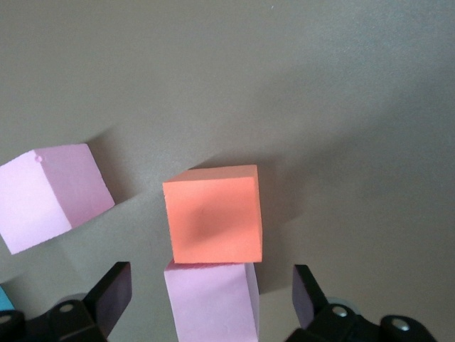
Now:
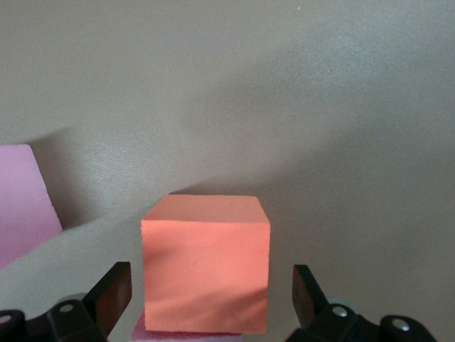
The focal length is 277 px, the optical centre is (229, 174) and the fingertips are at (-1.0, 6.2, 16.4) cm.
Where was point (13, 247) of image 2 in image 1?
[83, 214]
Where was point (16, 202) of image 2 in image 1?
[82, 184]
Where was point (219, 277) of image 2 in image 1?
[221, 219]
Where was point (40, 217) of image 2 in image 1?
[99, 194]
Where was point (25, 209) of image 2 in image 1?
[88, 189]
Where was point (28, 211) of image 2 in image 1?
[90, 190]
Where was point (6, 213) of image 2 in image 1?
[76, 191]
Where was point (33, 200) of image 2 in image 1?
[92, 183]
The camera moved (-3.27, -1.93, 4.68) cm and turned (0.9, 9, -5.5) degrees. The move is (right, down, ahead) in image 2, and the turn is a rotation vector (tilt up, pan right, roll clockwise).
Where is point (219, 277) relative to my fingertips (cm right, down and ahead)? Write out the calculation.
In image 1: (221, 219)
Lens distortion: small
Corrected for the turn = (221, 219) rotated by (-0.9, -9, 5.5) degrees = (172, 221)
Parallax in y = 221 - 277 = -56 px
Pixels from centre = 221 - 174 = 47 px
Depth = (focal length * move down - pixels from centre * move ahead) / parallax = (277 * (-1.93) - 47 * 4.68) / (-56) = (-534.61 - 219.96) / (-56) = -754.57 / (-56) = 13.5 cm
Right of the camera = (x - centre x) * depth / focal length = (219 - 229) * 13.5 / 277 = -0.5 cm
Down from the camera = (y - centre y) * depth / focal length = (277 - 174) * 13.5 / 277 = 5.0 cm
From the fingertips = (right, down, depth) - fingertips = (-0.5, 5.0, 13.5) - (-1.0, 6.2, 16.4) = (0.5, -1.2, -2.9) cm
Between the fingers? maybe
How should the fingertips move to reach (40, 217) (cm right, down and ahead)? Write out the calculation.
In image 1: (99, 194)
Lens distortion: small
Corrected for the turn = (99, 194) rotated by (-0.9, -9, 5.5) degrees = (39, 184)
Parallax in y = 184 - 217 = -33 px
Pixels from centre = 184 - 174 = 10 px
Depth = (focal length * move down - pixels from centre * move ahead) / parallax = (277 * (-1.93) - 10 * 4.68) / (-33) = (-534.61 - 46.8) / (-33) = -581.41 / (-33) = 17.6 cm
Right of the camera ≈ -12.2 cm
Down from the camera ≈ 2.8 cm
From the fingertips = (right, down, depth) - fingertips = (-12.2, 2.8, 17.6) - (-1.0, 6.2, 16.4) = (-11.2, -3.4, 1.2) cm
Between the fingers? no
